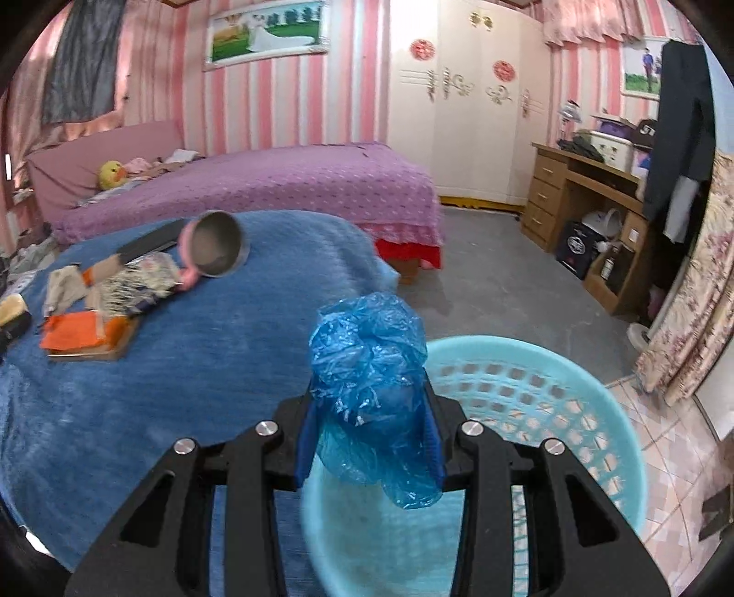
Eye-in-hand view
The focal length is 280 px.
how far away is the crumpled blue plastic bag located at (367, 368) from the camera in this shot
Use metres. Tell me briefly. Measured from the camera, the crumpled blue plastic bag located at (367, 368) is 0.103 metres away.
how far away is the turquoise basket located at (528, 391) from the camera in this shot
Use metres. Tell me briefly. Measured from the camera, the turquoise basket located at (528, 391) is 0.229 metres away.
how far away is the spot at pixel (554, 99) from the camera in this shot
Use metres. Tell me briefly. Measured from the camera, the spot at pixel (554, 99) is 1.720 metres away.
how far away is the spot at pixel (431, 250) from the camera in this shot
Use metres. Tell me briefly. Measured from the camera, the spot at pixel (431, 250) is 1.062 metres away.
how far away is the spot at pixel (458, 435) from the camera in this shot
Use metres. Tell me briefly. Measured from the camera, the spot at pixel (458, 435) is 0.072 metres away.
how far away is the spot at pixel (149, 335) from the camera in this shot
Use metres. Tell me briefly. Measured from the camera, the spot at pixel (149, 335) is 0.218 metres away.
